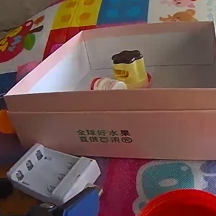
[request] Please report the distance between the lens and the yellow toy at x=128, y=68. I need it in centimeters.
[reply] 32.0 centimeters
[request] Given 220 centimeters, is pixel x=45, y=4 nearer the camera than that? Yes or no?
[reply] Yes
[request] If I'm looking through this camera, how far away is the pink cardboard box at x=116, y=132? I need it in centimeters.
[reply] 22.0 centimeters
